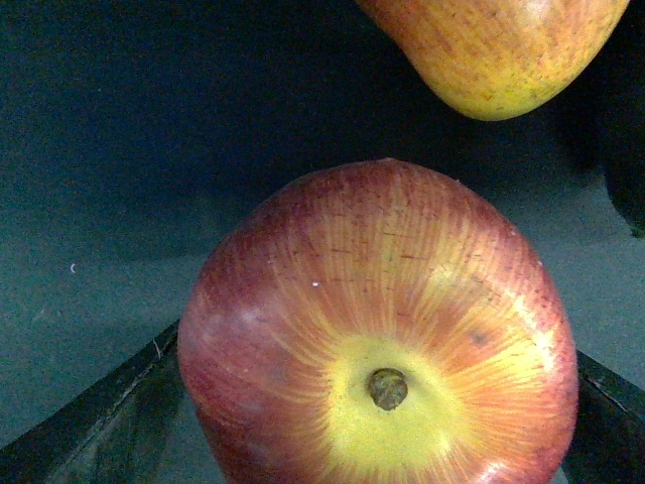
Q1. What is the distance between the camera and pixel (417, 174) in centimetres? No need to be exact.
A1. 7 centimetres

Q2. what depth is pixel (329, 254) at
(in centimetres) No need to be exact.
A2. 6 centimetres

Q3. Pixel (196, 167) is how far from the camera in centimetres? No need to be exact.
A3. 12 centimetres

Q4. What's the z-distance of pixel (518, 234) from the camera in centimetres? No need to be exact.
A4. 7 centimetres

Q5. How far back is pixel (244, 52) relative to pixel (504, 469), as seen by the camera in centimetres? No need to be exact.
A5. 6 centimetres

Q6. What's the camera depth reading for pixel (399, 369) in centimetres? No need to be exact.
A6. 6 centimetres

